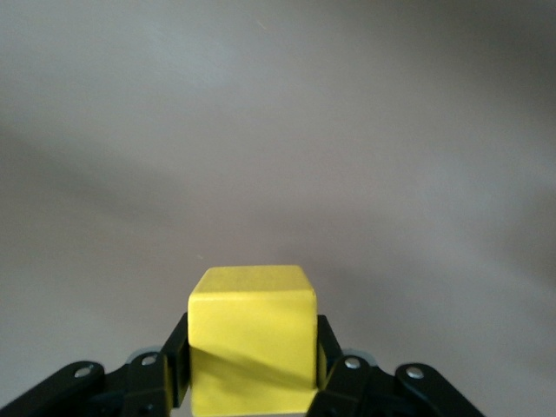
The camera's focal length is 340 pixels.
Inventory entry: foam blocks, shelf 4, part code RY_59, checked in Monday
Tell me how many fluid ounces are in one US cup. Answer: 8 fluid ounces
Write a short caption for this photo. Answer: Gripper holding a yellow block
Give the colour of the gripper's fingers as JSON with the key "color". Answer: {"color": "black"}
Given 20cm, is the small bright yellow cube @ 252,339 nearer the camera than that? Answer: yep
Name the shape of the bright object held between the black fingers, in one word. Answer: Cube
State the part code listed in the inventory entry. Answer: RY_59
